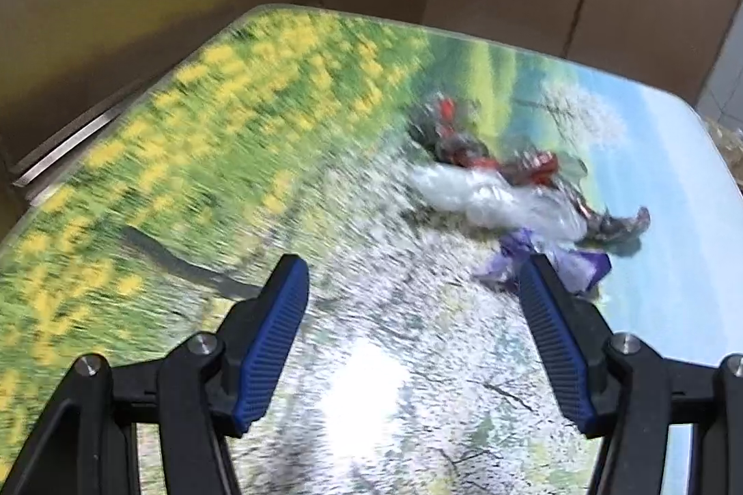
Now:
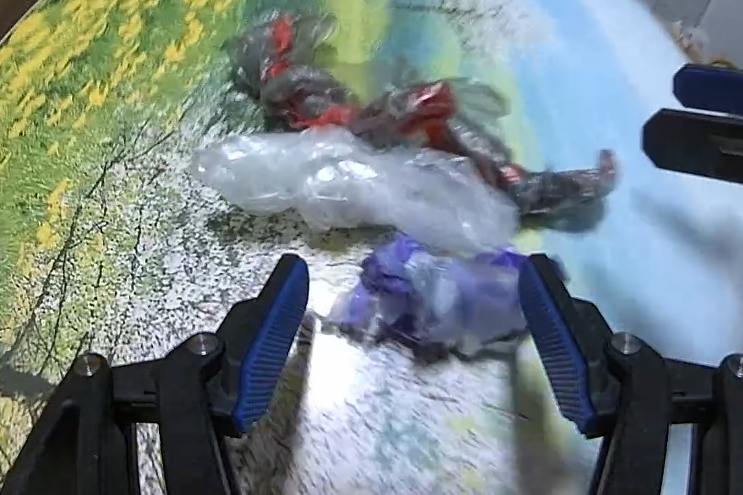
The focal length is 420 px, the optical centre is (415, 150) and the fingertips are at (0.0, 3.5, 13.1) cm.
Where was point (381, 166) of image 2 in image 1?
[515, 194]
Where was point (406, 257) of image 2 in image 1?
[530, 236]
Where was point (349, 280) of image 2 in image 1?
[487, 255]
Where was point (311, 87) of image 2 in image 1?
[470, 146]
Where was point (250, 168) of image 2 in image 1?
[441, 181]
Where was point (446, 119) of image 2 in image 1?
[551, 175]
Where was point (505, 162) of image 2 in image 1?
[583, 204]
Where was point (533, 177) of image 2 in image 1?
[597, 216]
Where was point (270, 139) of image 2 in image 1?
[450, 168]
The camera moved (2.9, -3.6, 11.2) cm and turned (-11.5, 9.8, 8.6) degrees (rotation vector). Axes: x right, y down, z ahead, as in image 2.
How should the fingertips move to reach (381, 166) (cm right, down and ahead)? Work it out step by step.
Same point in image 1: (515, 194)
Lens distortion: small
Corrected for the turn = (515, 194) rotated by (11.5, -9.8, -8.6) degrees = (441, 100)
Parallax in y = 100 - 166 = -66 px
Pixels from centre = 100 - 150 = -50 px
Depth = (focal length * move down - pixels from centre * move ahead) / parallax = (420 * (-3.6) - (-50) * 11.2) / (-66) = (-1512 - (-560)) / (-66) = -952 / (-66) = 14.4 cm
Right of the camera = (x - centre x) * depth / focal length = (381 - 415) * 14.4 / 420 = -1.2 cm
Down from the camera = (y - centre y) * depth / focal length = (166 - 150) * 14.4 / 420 = 0.5 cm
From the fingertips = (right, down, depth) - fingertips = (-1.2, 0.5, 14.4) - (0.0, 3.5, 13.1) = (-1.2, -3.0, 1.3) cm
Between the fingers? no
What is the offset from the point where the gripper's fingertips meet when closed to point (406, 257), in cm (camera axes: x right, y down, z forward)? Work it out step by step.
Same point in image 1: (530, 236)
Lens distortion: small
Corrected for the turn = (530, 236) rotated by (11.5, -9.8, -8.6) degrees = (459, 137)
Parallax in y = 137 - 257 = -120 px
Pixels from centre = 137 - 150 = -13 px
Depth = (focal length * move down - pixels from centre * move ahead) / parallax = (420 * (-3.6) - (-13) * 11.2) / (-120) = (-1512 - (-145.6)) / (-120) = -1366.4 / (-120) = 11.4 cm
Right of the camera = (x - centre x) * depth / focal length = (406 - 415) * 11.4 / 420 = -0.2 cm
Down from the camera = (y - centre y) * depth / focal length = (257 - 150) * 11.4 / 420 = 2.9 cm
From the fingertips = (right, down, depth) - fingertips = (-0.2, 2.9, 11.4) - (0.0, 3.5, 13.1) = (-0.2, -0.6, -1.7) cm
Between the fingers? yes
